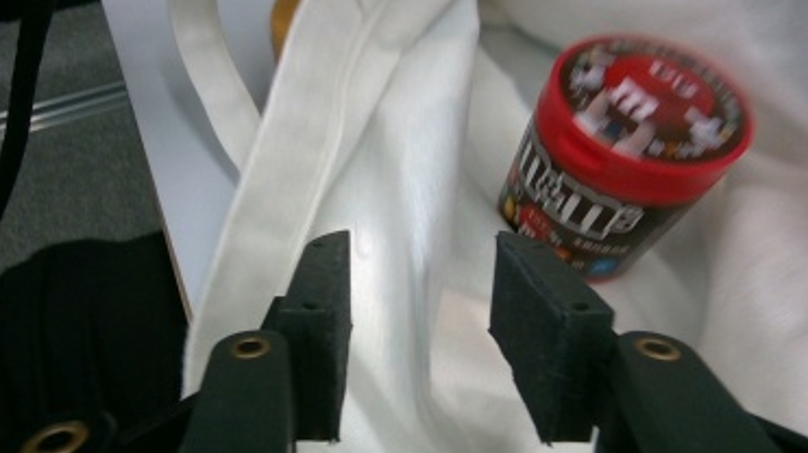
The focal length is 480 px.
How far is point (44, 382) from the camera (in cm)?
25.6
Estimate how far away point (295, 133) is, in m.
0.19
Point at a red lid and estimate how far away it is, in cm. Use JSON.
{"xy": [641, 114], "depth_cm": 14.3}
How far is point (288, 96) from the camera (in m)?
0.19
